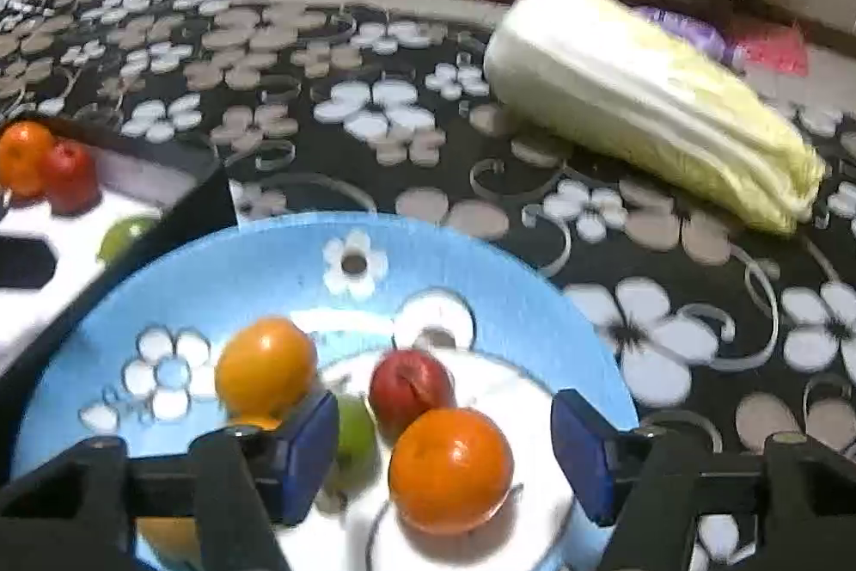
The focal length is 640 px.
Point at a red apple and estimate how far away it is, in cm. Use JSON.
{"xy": [412, 384], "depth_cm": 20.3}
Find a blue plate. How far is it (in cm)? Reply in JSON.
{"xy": [364, 283], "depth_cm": 26.2}
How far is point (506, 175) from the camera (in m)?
0.349
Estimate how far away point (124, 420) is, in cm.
21.1
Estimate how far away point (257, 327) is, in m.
0.215
